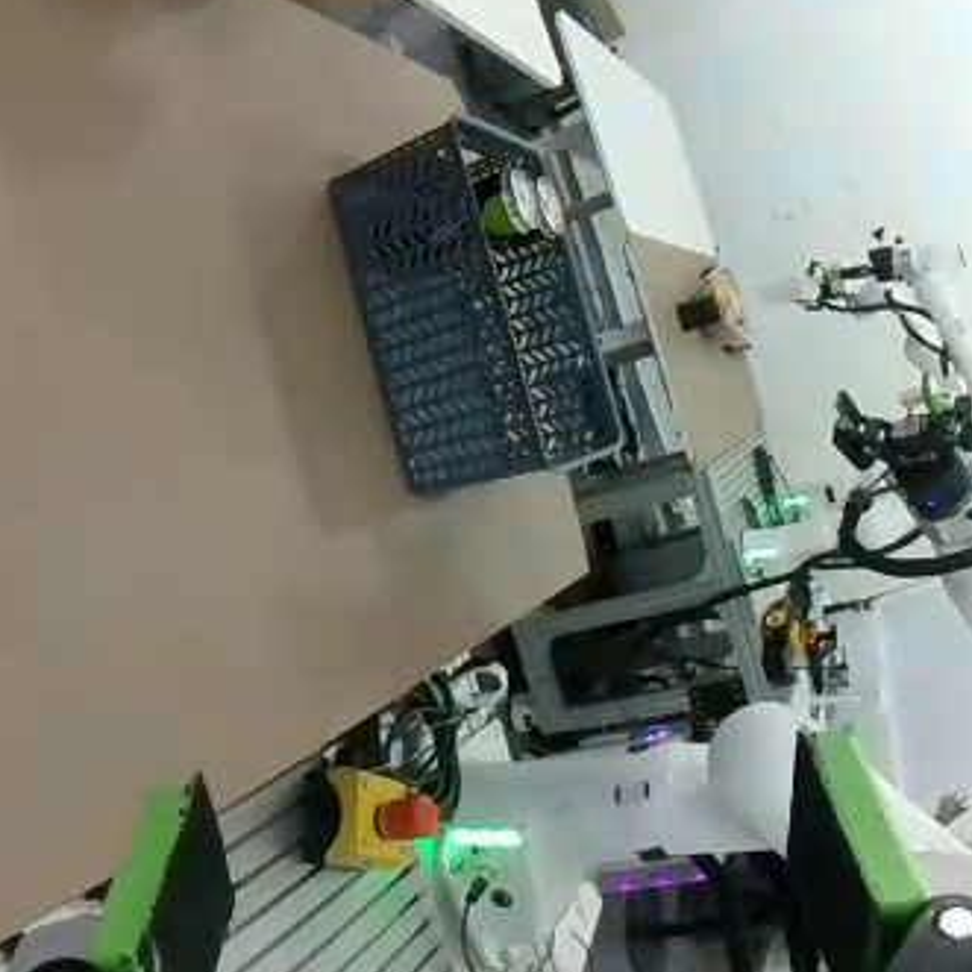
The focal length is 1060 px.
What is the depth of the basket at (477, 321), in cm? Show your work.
True span ≈ 28.4 cm
Edge pixels: (424, 137), (520, 473)
Apparent span = √((520 − 424)² + (473 − 137)²) = 349 px
Distance = focal length × true span / apparent span = 1060 × 28.4 / 349 = 86.3 cm
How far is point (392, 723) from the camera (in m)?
1.002
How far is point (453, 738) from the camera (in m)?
1.064
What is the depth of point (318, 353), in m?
0.795
